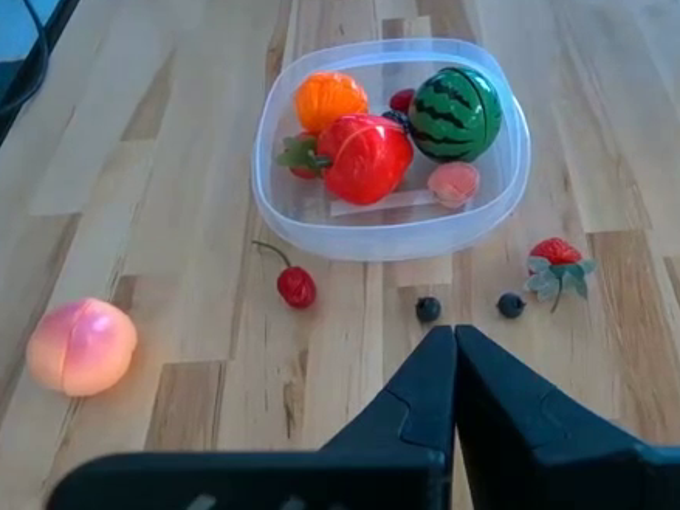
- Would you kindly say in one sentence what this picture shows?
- The picture shows toy fruits in and around a clear plastic container on a wooden surface, with a black gripper in the foreground.
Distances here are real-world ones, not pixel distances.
- how far away is the spot at (x=158, y=383) from the spot at (x=73, y=84)
No need to be exact. Don't use digits.
- Thirty-one centimetres
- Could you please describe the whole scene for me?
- A clear plastic container holding several colourful toy fruits sits on a wooden surface. More toy fruits, including a peach, a cherry, a strawberry and two small dark berries, lie around it. Part of a black gripper is visible along the bottom edge.
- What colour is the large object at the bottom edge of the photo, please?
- It is black.
- what is distance of the spot at (x=73, y=84) to the camera
No need to be exact. Don't use digits.
- Forty-eight centimetres
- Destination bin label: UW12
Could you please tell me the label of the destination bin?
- The destination bin label is UW12.
- Relative to the spot at (x=496, y=504), how far back does the spot at (x=367, y=65) sit? No need to be exact. Don't use digits.
- Thirty-five centimetres
